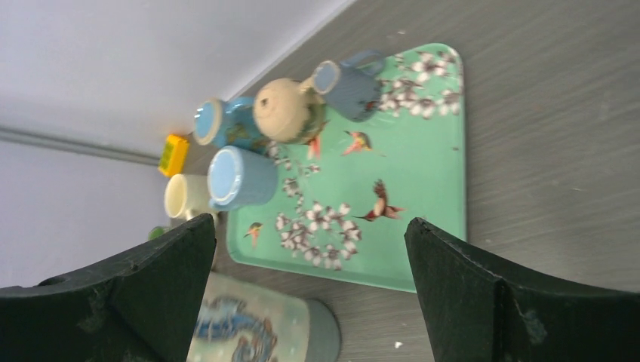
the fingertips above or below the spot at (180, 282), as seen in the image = above
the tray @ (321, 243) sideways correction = 11 mm to the right
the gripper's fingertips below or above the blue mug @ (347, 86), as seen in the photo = below
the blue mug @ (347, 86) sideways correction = 44 mm to the right
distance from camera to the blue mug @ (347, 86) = 416 mm
